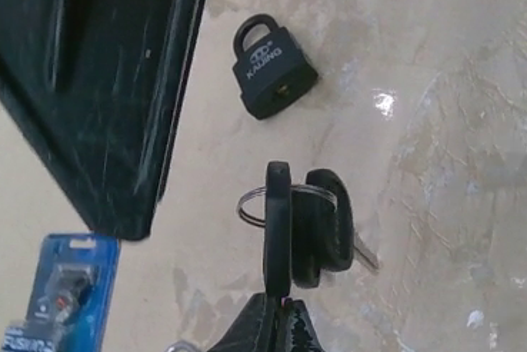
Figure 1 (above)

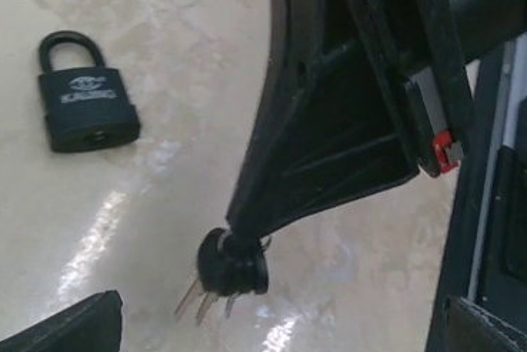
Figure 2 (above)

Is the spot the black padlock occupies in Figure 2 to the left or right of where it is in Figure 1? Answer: left
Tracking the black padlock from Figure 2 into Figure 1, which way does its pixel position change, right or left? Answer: right
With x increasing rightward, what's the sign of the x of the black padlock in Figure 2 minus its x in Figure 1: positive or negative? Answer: negative
